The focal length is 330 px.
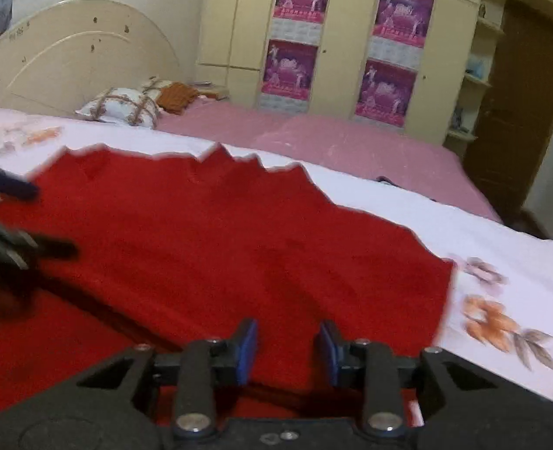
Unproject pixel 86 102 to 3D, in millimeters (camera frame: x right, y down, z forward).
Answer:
(-995, -658, 1425)

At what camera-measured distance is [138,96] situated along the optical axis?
4.491 feet

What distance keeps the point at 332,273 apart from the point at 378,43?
239.3 centimetres

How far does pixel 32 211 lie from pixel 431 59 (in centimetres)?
249.3

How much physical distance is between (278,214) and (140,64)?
1978mm

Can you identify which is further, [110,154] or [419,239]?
[110,154]

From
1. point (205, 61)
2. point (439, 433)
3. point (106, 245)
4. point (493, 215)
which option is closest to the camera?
point (439, 433)

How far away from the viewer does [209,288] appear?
0.169 m

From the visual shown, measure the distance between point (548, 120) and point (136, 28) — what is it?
3417 millimetres

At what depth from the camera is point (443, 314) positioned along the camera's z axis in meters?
0.178

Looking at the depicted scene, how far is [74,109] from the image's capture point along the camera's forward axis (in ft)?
4.443

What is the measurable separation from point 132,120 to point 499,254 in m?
1.400

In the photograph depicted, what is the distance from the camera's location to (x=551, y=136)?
2.231m

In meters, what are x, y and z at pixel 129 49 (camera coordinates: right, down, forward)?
(-0.866, -1.051, 1.595)

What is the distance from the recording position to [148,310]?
0.134 metres

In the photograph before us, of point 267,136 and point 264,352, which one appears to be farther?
point 267,136

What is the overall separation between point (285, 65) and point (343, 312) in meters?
2.476

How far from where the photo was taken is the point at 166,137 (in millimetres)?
414

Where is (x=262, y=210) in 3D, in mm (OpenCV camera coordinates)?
(-11, -12, 260)

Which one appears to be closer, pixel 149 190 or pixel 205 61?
pixel 149 190

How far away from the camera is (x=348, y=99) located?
2.297 metres

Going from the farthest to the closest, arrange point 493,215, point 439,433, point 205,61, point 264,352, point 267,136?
1. point 205,61
2. point 267,136
3. point 493,215
4. point 264,352
5. point 439,433

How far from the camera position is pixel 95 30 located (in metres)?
1.285
